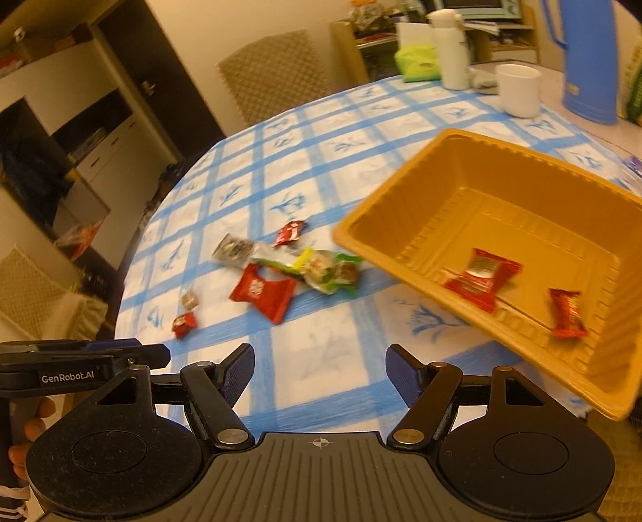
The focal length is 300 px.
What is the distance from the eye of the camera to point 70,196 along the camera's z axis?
168.2 cm

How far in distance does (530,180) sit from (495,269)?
12.9cm

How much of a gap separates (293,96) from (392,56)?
56.4 centimetres

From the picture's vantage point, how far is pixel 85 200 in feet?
5.73

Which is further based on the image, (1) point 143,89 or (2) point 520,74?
(1) point 143,89

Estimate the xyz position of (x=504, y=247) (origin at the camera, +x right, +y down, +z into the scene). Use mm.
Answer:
(185, -30, 260)

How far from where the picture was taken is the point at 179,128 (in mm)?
2717

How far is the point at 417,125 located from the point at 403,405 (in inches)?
17.46

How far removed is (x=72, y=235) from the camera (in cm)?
173.4

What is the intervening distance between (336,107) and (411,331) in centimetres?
57.4

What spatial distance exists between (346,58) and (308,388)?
1397mm

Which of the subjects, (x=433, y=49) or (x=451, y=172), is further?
(x=433, y=49)

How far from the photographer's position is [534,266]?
9.24 inches

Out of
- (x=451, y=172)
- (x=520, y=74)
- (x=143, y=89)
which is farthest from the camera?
(x=143, y=89)

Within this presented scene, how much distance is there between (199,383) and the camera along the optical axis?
0.08 metres

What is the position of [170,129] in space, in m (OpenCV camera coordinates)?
(-1.653, -1.630, 2.710)

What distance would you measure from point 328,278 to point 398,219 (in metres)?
0.09

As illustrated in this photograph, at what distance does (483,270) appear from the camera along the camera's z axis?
8.66 inches

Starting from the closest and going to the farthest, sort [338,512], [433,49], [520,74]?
[338,512] < [520,74] < [433,49]

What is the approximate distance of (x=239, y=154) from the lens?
2.043ft

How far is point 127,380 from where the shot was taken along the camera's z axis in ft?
0.24

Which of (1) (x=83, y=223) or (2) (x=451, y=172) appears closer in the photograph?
(2) (x=451, y=172)

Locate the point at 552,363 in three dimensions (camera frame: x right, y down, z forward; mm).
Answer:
(137, 51, 132)
